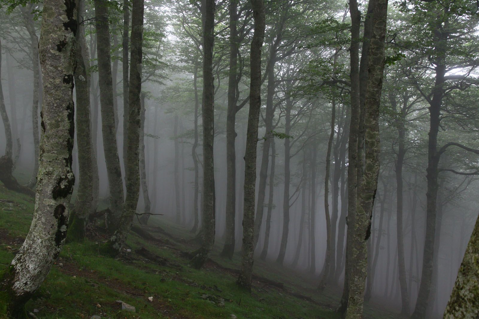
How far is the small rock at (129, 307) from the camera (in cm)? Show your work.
Edges: (121, 305), (135, 310)
Real span: about 30.0 cm
Span in the image = sqrt((135 - 121)^2 + (310 - 305)^2) = 15 px
Focal length: about 290 px
Depth = focal length * real span / span in the image = 290 * 30.0 / 15 = 580.0 cm
